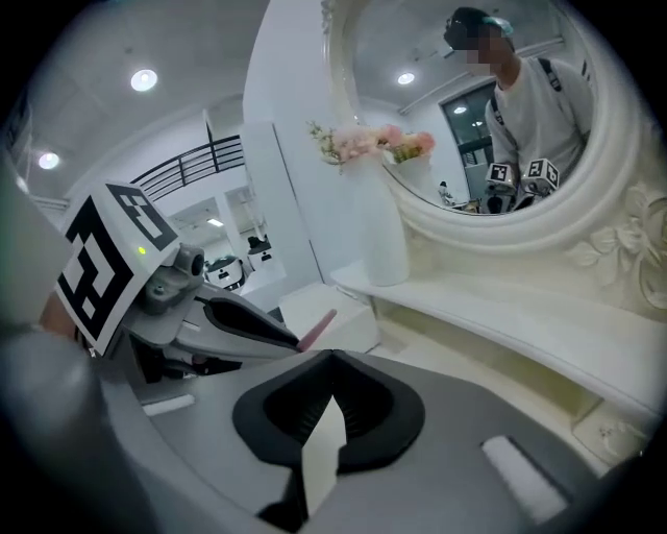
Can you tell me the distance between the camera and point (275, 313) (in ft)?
1.379

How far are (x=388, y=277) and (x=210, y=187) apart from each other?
378.3cm

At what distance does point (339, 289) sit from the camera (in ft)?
1.368

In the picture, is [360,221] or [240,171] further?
[240,171]

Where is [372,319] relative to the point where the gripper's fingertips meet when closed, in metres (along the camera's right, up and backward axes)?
(0.074, -0.030, -0.152)

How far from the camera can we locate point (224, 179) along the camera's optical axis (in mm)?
2562

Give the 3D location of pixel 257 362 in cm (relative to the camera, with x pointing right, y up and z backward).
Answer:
(-5.2, -6.3, -9.4)

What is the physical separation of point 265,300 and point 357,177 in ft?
3.464

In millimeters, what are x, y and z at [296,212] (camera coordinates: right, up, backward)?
(-261, 417, -1067)

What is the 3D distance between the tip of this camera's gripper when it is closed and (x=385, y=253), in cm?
21.3

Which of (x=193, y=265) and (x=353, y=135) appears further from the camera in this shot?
(x=353, y=135)

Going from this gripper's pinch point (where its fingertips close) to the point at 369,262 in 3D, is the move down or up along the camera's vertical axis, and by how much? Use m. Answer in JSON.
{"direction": "up", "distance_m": 0.070}

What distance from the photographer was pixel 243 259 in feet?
9.209

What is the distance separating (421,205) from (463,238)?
3.79 inches

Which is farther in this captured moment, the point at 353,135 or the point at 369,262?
the point at 369,262

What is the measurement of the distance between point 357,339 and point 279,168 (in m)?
1.190

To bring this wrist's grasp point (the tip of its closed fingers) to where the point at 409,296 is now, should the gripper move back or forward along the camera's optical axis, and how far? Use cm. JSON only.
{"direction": "forward", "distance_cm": 12.9}

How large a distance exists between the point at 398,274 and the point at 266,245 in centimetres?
250.7

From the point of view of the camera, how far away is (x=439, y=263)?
26.8 cm

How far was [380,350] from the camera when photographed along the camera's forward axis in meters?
0.259

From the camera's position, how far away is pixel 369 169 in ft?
0.787

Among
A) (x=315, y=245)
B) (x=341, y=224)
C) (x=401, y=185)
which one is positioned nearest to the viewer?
(x=401, y=185)

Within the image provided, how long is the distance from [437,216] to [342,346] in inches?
10.56

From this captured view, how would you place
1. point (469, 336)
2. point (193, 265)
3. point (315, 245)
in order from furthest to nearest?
point (315, 245), point (469, 336), point (193, 265)

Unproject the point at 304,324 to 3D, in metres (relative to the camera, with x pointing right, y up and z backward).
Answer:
(-0.052, -0.099, -0.280)

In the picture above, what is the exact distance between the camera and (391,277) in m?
0.282

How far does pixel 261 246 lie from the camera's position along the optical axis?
2417 mm
